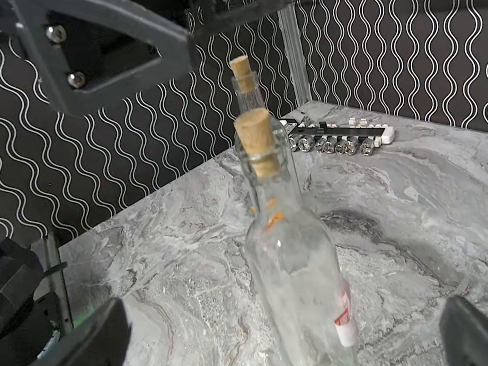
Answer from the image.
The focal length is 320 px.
The cork located at (252, 124) lies roughly 10.4 cm from the fingertips.
